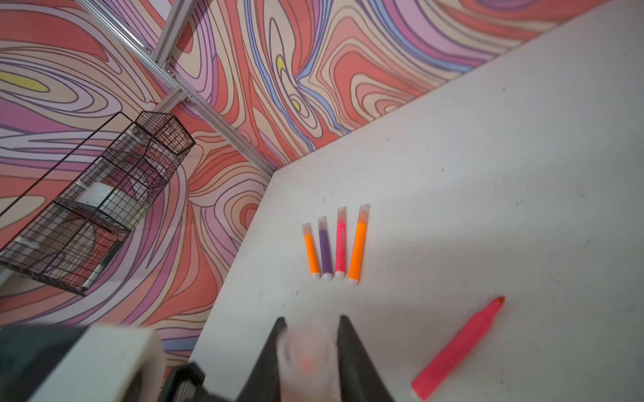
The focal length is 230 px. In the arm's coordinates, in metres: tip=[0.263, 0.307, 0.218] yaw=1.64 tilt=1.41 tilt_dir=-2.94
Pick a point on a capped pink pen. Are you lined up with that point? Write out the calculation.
Capped pink pen: at (340, 244)
Going straight down, the gripper lands: below the picture
Error right in the picture ~ -0.084 m
Error up in the picture ~ 0.215 m
Picture right, in the arm's axes = (cos(yaw), sin(yaw)) = (cos(1.64), sin(1.64)) = (-0.069, 0.998)
Picture up, in the arm's axes = (-sin(yaw), cos(yaw)) = (-0.998, -0.069)
Move = error right * picture right + error up * picture up = -0.084 * (-0.069, 0.998) + 0.215 * (-0.998, -0.069) = (-0.209, -0.099) m
New position = tip + move = (0.263, 0.307) + (-0.209, -0.099) = (0.054, 0.208) m
Distance to move = sqrt((-0.209)**2 + (-0.099)**2) = 0.231 m
Lined up (within 0.02 m)? 0.231 >= 0.02, so no
